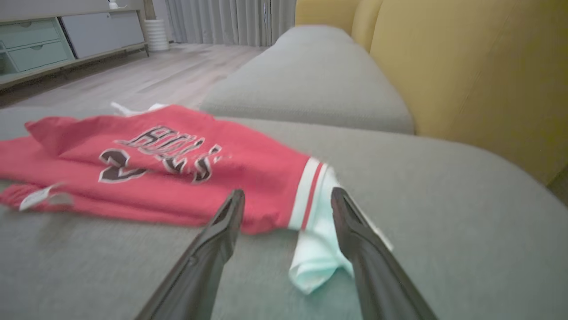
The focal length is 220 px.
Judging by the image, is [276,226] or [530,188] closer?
[276,226]

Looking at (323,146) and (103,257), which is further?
(323,146)

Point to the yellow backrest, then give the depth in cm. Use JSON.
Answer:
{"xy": [465, 89], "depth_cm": 41.3}

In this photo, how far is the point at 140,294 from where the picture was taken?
14.3 cm

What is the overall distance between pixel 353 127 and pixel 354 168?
0.906ft

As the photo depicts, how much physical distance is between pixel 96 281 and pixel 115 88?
80.61 inches

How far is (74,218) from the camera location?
0.607 ft

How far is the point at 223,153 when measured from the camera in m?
0.214

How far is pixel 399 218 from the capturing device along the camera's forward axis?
0.201 metres

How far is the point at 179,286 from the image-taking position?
0.062 m

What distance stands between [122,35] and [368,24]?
7.833 ft

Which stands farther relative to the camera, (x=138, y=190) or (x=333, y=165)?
(x=333, y=165)

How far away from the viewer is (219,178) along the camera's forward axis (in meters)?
0.199

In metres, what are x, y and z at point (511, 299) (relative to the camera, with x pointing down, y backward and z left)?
(0.088, -0.149, -0.165)

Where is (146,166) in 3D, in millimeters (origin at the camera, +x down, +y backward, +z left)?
(-11, -213, 135)

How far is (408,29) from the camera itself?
69.0cm

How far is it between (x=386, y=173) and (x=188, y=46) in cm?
378.5

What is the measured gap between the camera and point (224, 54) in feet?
8.857
